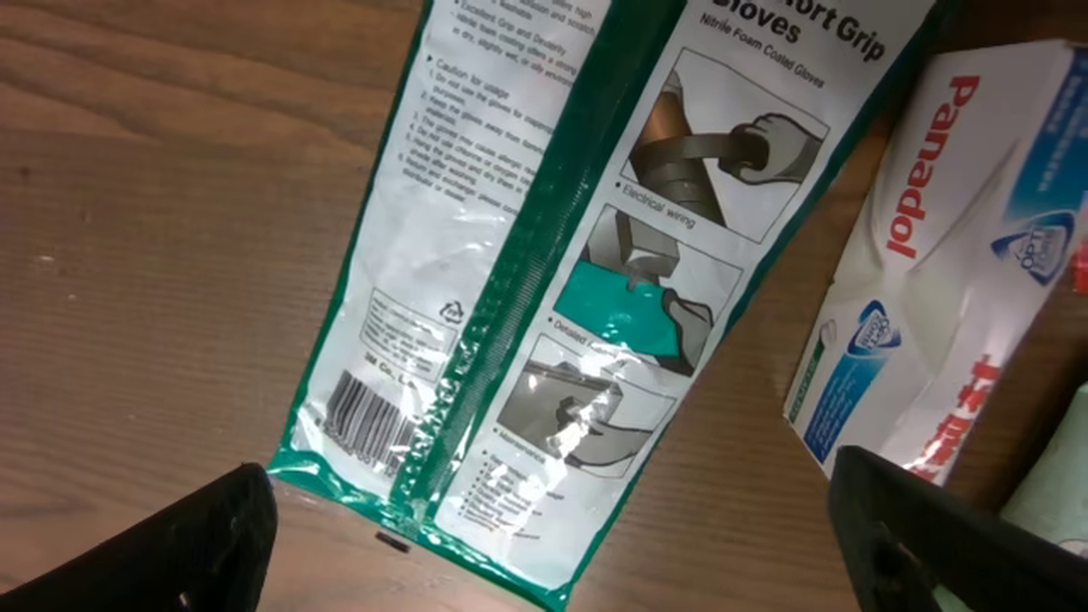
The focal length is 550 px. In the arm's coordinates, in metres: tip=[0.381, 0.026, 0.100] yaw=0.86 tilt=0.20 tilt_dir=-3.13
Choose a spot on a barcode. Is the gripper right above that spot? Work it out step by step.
Barcode: pixel (368, 425)
Spot straight below the gripper: (577, 336)
Offset right in the image ≈ -0.079 m
Offset up in the image ≈ -0.043 m
Image right, in the arm's axes = (cos(yaw), sin(yaw)) = (cos(0.86), sin(0.86)) = (0.652, 0.758)
Image up, in the arm's axes = (-sin(yaw), cos(yaw)) = (-0.758, 0.652)
Move = offset right × image right + offset up × image up = -0.079 × (0.652, 0.758) + (-0.043) × (-0.758, 0.652) = (-0.019, -0.088) m
Goal = tip + move = (0.381, 0.026) + (-0.019, -0.088) = (0.362, -0.062) m
Distance to move = √((-0.019)² + (-0.088)²) = 0.090 m
Lined up (within 0.02 m)? 0.090 ≥ 0.02, so no
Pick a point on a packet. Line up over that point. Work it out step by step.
Packet: pixel (553, 271)
Spot straight below the gripper: (577, 336)
Offset right in the image ≈ -0.008 m
Offset up in the image ≈ 0.020 m
Image right, in the arm's axes = (cos(yaw), sin(yaw)) = (cos(0.86), sin(0.86)) = (0.652, 0.758)
Image up, in the arm's axes = (-sin(yaw), cos(yaw)) = (-0.758, 0.652)
Move = offset right × image right + offset up × image up = -0.008 × (0.652, 0.758) + 0.020 × (-0.758, 0.652) = (-0.020, 0.007) m
Goal = tip + move = (0.381, 0.026) + (-0.020, 0.007) = (0.361, 0.033) m
Distance to move = √((-0.020)² + 0.007²) = 0.021 m
Already lined up (within 0.02 m)? 0.021 ≥ 0.02, so no
